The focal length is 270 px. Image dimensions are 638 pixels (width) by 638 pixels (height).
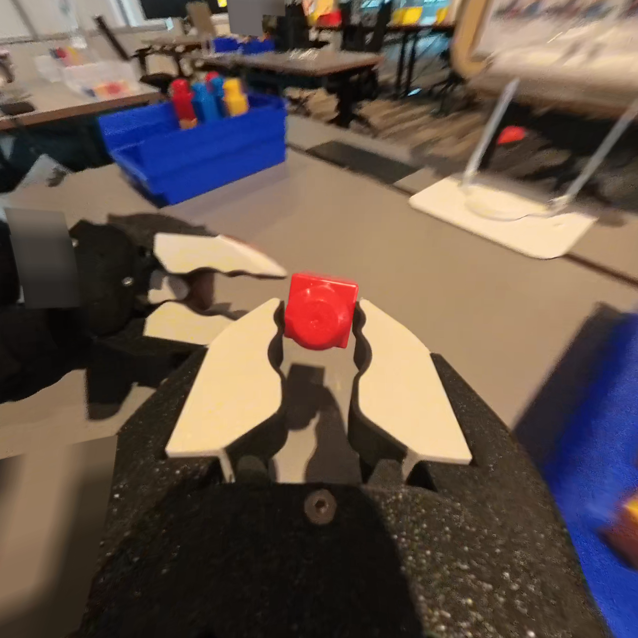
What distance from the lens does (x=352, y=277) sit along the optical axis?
0.340 m

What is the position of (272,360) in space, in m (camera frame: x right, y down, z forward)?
(-0.017, 0.015, 0.097)

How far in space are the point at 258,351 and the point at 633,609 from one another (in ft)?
0.830

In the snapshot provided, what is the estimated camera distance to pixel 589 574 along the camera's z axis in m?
0.159

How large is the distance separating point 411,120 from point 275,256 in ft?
13.205

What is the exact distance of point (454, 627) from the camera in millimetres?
37

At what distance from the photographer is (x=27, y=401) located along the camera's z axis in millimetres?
248

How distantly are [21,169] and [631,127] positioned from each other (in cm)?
280.1

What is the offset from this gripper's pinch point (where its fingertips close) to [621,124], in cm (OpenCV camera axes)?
(36.8, -22.6, 18.2)

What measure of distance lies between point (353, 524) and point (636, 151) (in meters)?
1.905

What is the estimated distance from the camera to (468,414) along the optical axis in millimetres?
70

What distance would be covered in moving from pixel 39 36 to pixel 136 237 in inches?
283.12

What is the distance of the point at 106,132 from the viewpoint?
1.672ft

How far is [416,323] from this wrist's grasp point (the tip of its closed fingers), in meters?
0.181

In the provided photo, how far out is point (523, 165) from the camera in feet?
7.798

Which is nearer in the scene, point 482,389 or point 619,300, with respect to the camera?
point 482,389

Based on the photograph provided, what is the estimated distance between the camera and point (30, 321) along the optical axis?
0.228m

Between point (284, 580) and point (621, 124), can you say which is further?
point (621, 124)

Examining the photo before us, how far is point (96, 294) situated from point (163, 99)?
4491mm

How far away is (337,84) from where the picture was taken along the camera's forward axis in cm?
228.3

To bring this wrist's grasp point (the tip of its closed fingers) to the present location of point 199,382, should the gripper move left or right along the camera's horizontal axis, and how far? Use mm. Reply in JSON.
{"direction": "left", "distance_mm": 34}

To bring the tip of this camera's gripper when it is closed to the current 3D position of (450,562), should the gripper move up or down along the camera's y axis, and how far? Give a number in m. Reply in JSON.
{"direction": "down", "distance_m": 0.049}

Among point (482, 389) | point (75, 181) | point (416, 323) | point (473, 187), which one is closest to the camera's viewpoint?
point (482, 389)

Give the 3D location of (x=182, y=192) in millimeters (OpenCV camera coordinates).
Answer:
(-243, -225, 476)

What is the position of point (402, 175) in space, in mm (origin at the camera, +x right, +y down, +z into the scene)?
(164, -279, 522)

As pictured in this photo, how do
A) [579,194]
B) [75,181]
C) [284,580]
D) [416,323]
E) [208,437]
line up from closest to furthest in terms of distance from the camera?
[284,580]
[208,437]
[416,323]
[75,181]
[579,194]

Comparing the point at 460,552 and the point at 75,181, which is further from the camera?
the point at 75,181
